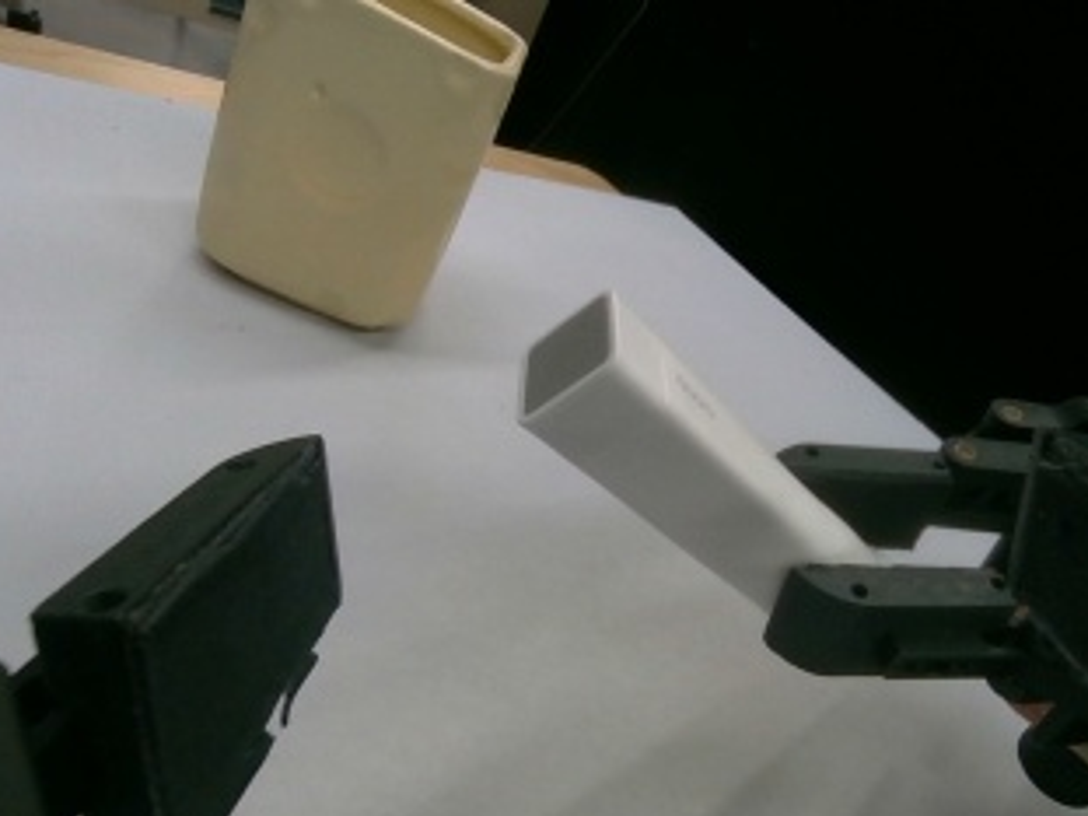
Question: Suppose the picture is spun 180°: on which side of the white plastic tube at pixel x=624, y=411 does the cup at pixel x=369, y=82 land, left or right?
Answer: Right

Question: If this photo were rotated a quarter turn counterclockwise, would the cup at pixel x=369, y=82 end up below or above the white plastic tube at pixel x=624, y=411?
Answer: Below

